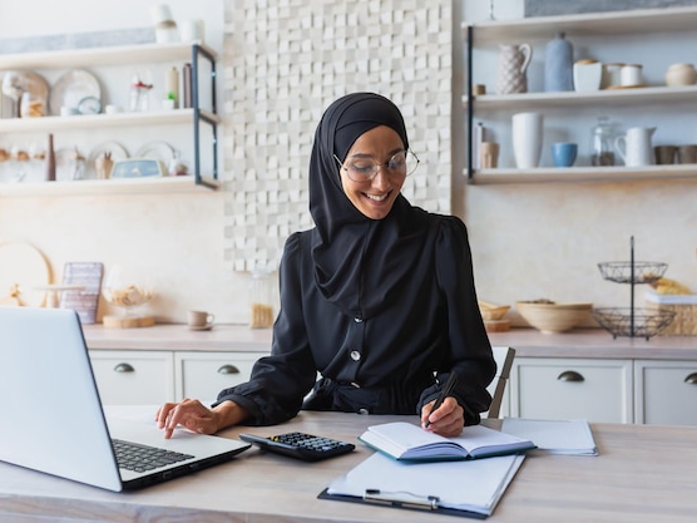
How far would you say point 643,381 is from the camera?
2.63 m

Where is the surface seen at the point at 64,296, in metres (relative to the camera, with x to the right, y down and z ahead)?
(-1.31, 0.16, 3.52)

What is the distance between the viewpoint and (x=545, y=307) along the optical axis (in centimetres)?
294

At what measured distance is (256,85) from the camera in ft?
11.2

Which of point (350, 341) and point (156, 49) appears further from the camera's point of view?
point (156, 49)

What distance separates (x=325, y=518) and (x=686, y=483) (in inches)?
19.6

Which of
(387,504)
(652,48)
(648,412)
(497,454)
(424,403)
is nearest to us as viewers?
(387,504)

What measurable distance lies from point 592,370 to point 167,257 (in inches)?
77.2

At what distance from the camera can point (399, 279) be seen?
1598 mm

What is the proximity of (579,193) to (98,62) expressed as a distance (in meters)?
2.26

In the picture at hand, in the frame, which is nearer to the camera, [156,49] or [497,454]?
[497,454]

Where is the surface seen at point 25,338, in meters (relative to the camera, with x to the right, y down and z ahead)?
(-0.42, 0.10, 0.98)

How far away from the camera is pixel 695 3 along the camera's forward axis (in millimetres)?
2989

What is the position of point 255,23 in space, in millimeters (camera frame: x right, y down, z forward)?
(-418, -1067, 3425)

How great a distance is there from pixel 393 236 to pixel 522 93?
67.2 inches

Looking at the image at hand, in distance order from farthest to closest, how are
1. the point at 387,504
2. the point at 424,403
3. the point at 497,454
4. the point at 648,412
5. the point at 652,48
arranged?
the point at 652,48 > the point at 648,412 > the point at 424,403 > the point at 497,454 > the point at 387,504

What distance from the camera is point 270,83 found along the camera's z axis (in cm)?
341

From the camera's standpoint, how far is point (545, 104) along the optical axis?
316 centimetres

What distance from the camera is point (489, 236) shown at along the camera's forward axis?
328 centimetres

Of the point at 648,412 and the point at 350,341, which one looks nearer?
the point at 350,341

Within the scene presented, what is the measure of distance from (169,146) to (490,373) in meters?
2.42

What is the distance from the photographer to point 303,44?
11.1 feet

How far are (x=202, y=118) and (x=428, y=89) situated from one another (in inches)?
38.9
